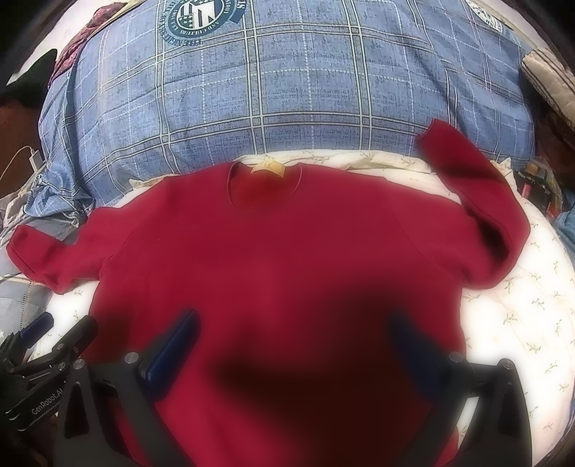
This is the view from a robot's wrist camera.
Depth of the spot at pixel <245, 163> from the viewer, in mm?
About 302 mm.

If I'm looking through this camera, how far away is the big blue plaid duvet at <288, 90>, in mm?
About 259 mm.

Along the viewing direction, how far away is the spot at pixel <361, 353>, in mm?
About 126 mm.

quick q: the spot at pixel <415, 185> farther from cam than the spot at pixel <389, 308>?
Yes.

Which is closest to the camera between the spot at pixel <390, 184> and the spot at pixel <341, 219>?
The spot at pixel <341, 219>.

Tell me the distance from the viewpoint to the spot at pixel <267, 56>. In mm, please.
About 233 mm.

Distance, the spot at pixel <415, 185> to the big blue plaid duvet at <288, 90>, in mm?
About 224 mm.

